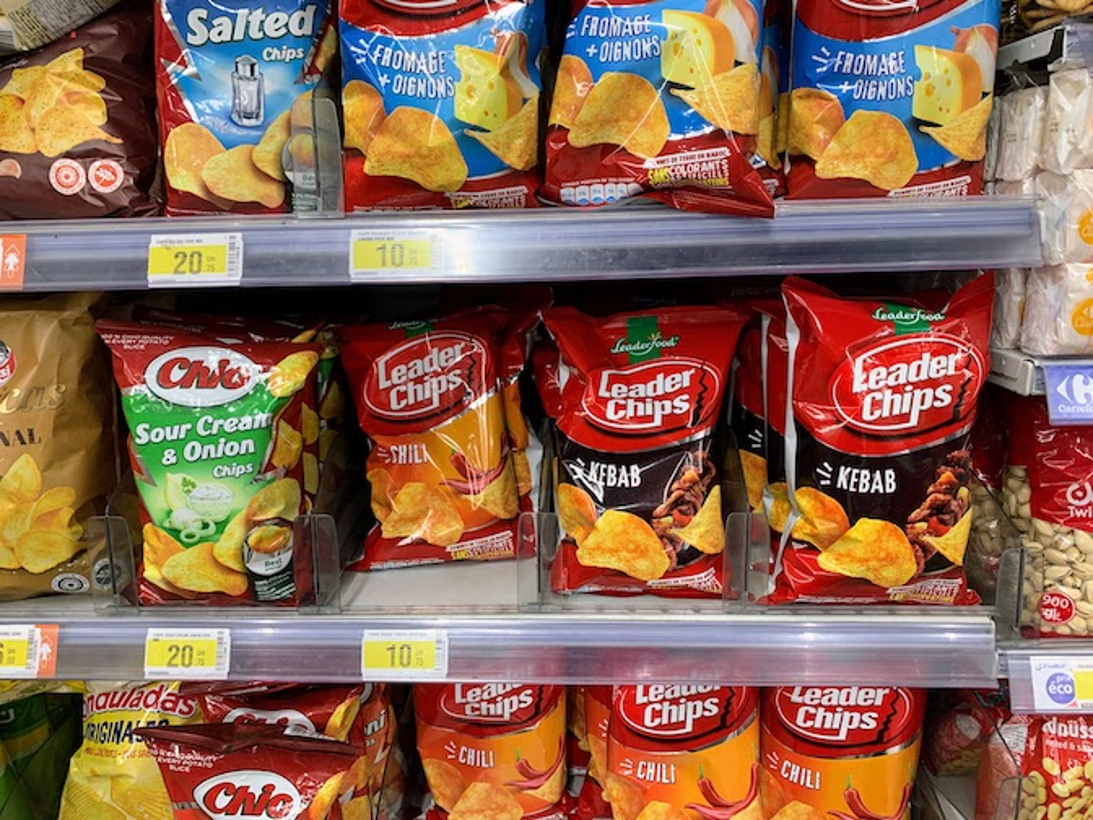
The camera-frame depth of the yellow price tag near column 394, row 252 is 91 cm.
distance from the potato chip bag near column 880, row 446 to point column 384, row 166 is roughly 43 cm
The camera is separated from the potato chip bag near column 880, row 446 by 98 cm.
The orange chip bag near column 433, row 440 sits 110 cm from the camera.
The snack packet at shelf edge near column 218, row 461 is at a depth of 101 cm.
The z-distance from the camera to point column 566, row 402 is 105 cm.
